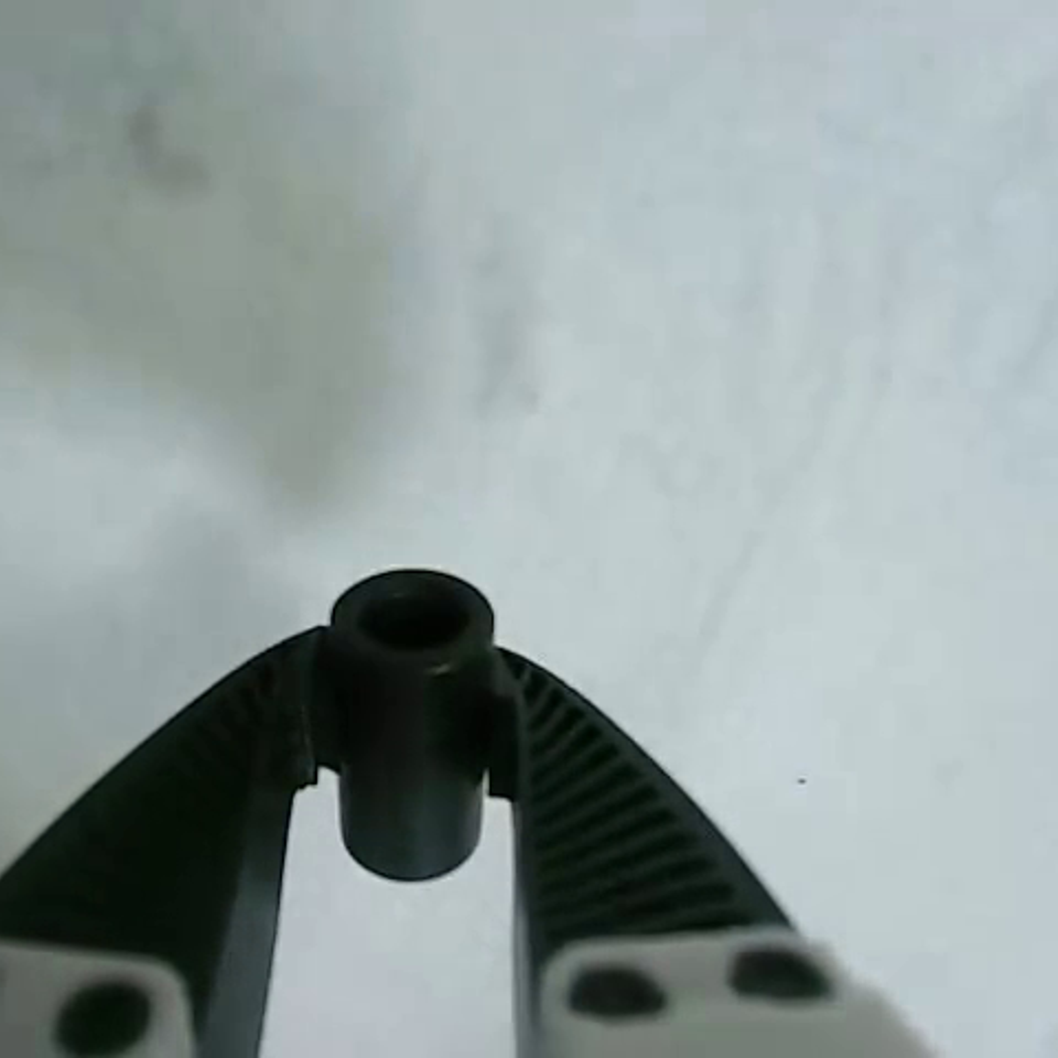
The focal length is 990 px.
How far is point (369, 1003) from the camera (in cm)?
19.8
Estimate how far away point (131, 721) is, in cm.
17.3
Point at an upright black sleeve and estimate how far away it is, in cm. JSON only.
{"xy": [413, 752], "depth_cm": 12.2}
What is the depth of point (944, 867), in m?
0.184
